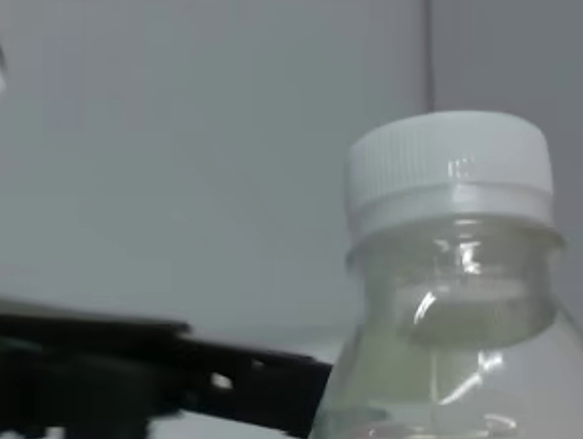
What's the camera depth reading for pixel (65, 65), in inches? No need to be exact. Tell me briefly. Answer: 30 inches, roughly.
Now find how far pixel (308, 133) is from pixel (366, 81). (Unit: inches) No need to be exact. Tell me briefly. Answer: That's roughly 2 inches.
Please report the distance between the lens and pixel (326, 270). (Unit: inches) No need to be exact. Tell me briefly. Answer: About 33 inches.
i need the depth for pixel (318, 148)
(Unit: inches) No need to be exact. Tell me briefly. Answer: The camera is 32 inches from pixel (318, 148).
